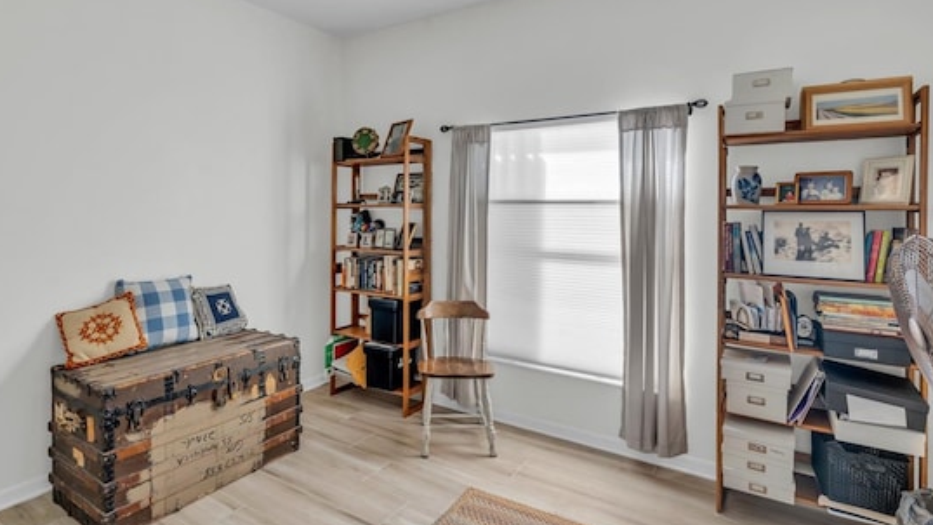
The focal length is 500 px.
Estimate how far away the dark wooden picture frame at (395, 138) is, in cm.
364.7
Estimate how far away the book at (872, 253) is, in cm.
215.2
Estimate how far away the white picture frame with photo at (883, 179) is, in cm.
214.5
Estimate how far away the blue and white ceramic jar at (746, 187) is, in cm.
241.8
